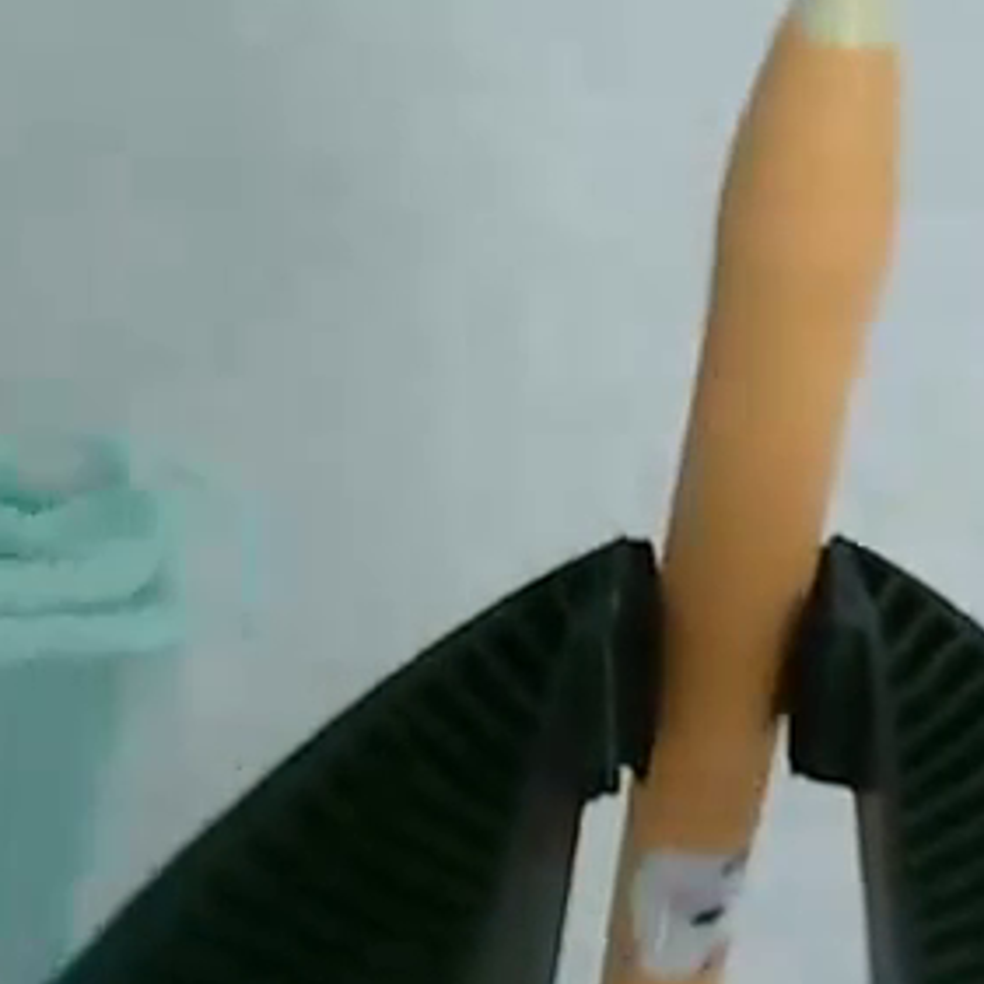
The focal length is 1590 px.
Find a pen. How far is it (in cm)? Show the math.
Pixel: (765, 383)
Edges: (663, 569), (808, 593)
Apparent size = √((808 - 663)² + (593 - 569)²) = 147 px
True size ≈ 1.2 cm
Distance from the camera = focal length × true size / apparent size = 1590 × 1.2 / 147 = 13.0 cm
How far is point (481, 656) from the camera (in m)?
0.116
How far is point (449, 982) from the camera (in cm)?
8.6
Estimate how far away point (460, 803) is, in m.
0.101
